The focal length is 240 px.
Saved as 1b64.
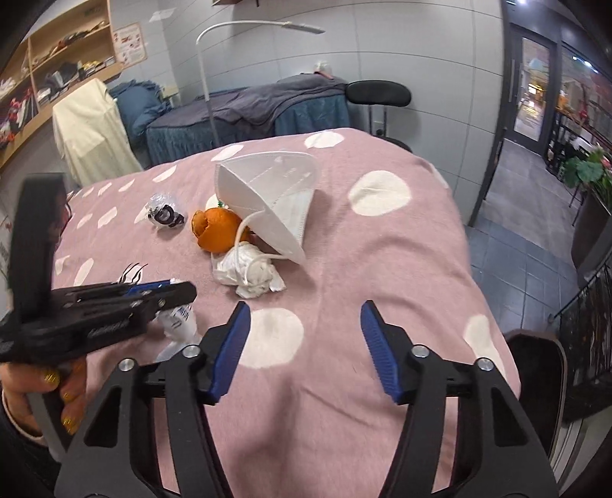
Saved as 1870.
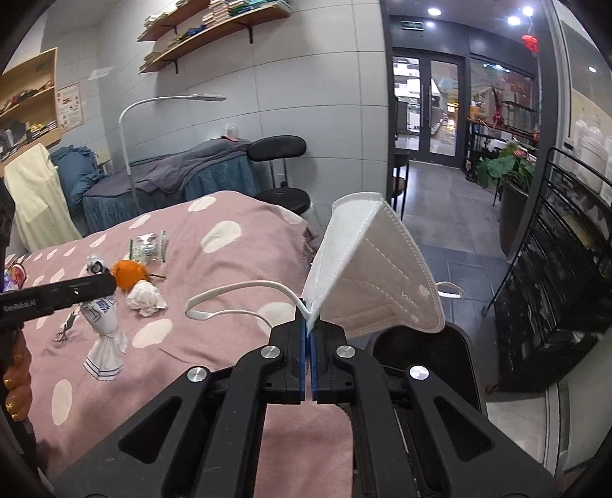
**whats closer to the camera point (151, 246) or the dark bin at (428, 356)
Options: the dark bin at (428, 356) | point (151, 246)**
point (151, 246)

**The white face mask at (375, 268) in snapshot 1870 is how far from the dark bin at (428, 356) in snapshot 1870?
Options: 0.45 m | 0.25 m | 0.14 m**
0.45 m

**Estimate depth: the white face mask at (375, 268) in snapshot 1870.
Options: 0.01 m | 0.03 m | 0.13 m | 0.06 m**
0.13 m

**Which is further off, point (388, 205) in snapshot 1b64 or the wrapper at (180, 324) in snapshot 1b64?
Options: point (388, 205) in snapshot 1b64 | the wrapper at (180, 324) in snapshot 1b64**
point (388, 205) in snapshot 1b64

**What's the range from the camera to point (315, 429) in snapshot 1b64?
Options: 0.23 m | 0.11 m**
0.11 m

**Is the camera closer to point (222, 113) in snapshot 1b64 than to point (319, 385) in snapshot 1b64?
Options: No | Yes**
No

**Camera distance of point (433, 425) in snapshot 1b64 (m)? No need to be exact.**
0.04 m

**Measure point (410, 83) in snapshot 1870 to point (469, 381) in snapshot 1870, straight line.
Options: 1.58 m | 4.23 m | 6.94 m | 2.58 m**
4.23 m

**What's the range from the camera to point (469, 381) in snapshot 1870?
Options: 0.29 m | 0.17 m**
0.29 m

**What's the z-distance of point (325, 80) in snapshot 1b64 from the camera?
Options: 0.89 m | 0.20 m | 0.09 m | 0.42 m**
0.89 m

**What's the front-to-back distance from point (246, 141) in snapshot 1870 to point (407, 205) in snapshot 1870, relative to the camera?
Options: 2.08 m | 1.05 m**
1.05 m

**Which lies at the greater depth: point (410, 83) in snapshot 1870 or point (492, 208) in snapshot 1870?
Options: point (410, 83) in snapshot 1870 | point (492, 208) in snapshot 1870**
point (410, 83) in snapshot 1870

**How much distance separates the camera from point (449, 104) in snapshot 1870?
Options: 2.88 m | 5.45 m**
2.88 m

